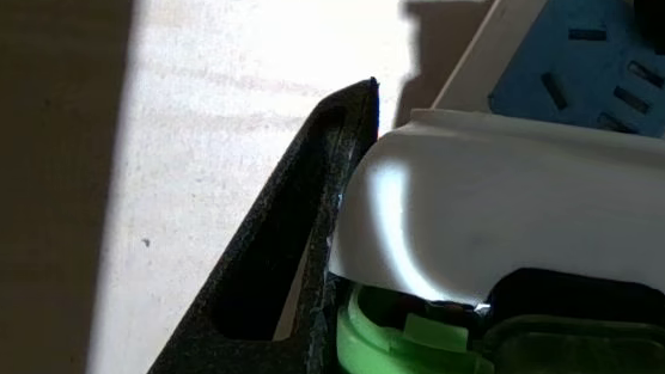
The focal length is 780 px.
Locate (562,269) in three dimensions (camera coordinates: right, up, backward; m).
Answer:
(0.024, -0.009, -0.079)

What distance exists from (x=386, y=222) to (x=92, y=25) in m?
0.16

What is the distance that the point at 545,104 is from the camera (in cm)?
13.1

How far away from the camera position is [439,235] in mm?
82

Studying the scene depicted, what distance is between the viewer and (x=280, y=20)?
0.20m

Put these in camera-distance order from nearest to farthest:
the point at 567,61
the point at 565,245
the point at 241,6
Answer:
1. the point at 565,245
2. the point at 567,61
3. the point at 241,6

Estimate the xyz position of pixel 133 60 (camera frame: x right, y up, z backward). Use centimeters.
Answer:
(-5.1, 3.4, -21.5)

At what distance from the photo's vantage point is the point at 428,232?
82mm

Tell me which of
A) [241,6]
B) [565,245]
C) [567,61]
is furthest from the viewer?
[241,6]

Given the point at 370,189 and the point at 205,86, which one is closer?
the point at 370,189

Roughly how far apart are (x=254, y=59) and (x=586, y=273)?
143 millimetres

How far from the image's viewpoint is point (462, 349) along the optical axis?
3.07 inches

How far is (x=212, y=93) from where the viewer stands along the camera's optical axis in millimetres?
211

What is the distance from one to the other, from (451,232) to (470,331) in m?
0.01

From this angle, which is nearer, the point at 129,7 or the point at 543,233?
the point at 543,233

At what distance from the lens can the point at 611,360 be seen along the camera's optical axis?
73 millimetres

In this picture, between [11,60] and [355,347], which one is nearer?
[355,347]

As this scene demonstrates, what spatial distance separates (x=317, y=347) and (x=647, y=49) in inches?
3.15

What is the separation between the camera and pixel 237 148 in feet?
0.69

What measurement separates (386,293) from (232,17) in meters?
0.14

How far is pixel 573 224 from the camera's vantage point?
0.264 feet

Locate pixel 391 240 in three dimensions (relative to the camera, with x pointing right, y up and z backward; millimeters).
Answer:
(6, -6, -83)

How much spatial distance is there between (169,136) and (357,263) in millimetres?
139
